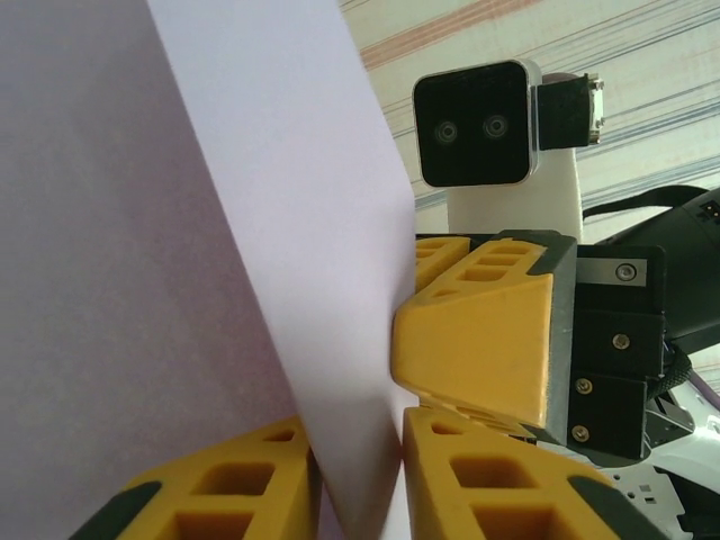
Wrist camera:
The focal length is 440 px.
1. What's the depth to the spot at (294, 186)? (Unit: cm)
About 6.7 centimeters from the camera.
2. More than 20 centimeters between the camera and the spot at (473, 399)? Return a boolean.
false
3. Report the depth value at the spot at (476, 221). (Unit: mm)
179 millimeters from the camera.
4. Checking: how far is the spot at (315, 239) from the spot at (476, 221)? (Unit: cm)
My estimate is 12.3 centimeters.
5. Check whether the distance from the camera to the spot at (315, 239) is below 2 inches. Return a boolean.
false
